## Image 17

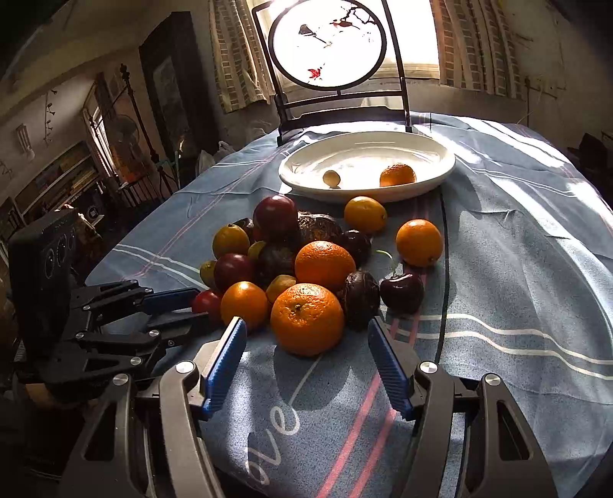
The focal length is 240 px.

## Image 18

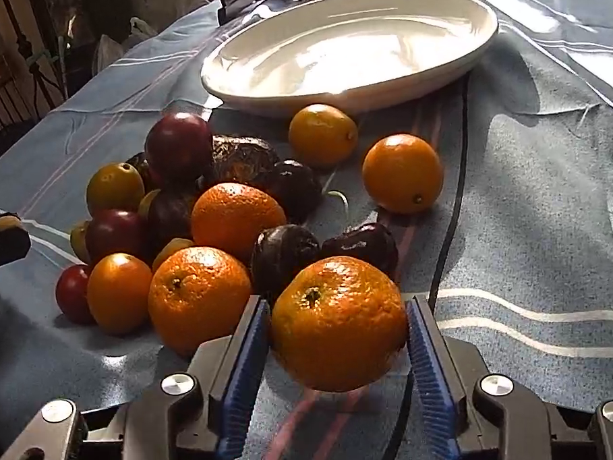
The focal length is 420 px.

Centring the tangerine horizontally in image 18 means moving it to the left.
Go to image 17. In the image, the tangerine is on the right.
